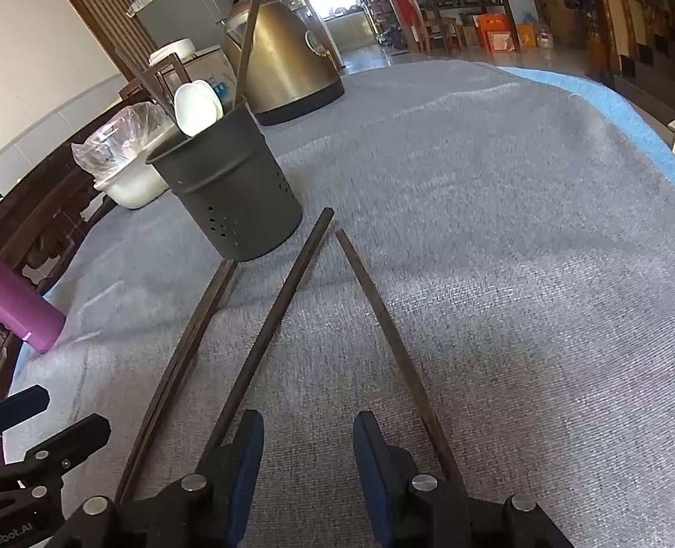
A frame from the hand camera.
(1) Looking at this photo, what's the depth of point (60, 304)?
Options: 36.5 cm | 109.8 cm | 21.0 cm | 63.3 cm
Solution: 36.5 cm
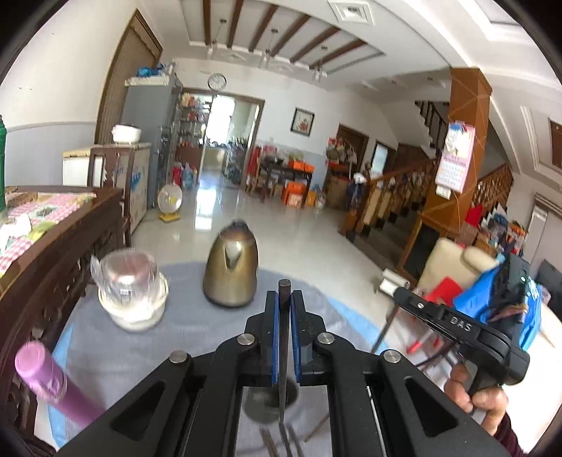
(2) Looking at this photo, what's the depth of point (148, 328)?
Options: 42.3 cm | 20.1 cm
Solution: 42.3 cm
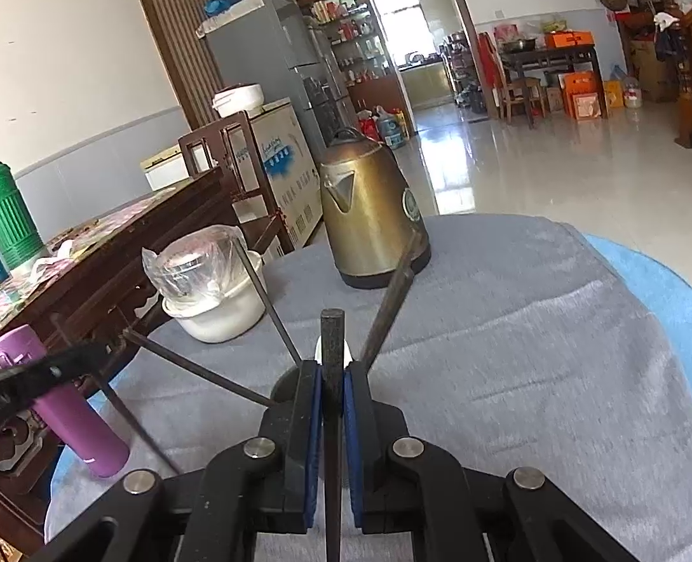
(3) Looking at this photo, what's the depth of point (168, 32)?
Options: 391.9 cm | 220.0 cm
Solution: 220.0 cm
